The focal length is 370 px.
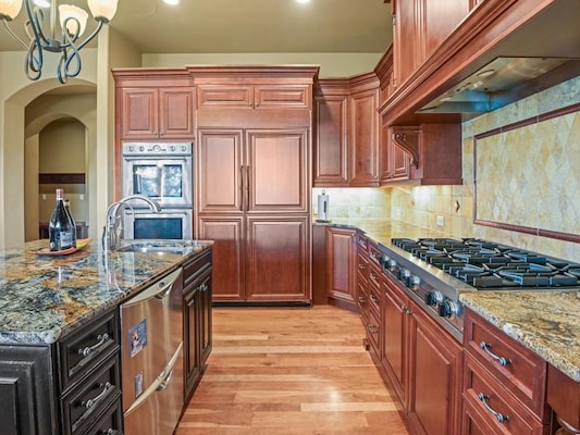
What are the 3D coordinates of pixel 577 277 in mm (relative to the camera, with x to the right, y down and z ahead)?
(1005, 211, 1283)

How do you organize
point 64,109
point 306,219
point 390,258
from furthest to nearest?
point 64,109, point 306,219, point 390,258

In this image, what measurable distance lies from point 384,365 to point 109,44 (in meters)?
4.13

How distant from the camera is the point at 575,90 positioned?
1544 millimetres

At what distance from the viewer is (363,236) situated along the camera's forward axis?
3091 mm

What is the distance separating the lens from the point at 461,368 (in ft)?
4.07

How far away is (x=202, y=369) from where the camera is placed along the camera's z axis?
8.21 ft

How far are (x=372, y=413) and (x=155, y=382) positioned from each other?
4.00 ft

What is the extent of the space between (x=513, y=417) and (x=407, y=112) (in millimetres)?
1660

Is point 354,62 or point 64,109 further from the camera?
point 64,109

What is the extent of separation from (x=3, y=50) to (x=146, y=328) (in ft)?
16.2

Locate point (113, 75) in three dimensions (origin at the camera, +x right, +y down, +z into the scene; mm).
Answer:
(-1902, -1534, 4053)

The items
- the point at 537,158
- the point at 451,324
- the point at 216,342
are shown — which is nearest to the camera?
the point at 451,324

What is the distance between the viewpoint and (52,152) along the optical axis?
8.17 m

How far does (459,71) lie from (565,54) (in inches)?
13.6

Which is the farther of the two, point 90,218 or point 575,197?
point 90,218

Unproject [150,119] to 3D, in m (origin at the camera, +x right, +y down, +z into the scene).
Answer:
(-1.51, -1.07, 4.06)

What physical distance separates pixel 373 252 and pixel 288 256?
1441mm

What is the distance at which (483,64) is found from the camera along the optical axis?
139cm

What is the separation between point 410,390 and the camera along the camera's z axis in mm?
1772

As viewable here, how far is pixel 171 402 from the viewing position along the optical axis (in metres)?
1.78

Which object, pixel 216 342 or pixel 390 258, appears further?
pixel 216 342

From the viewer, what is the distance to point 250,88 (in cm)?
392
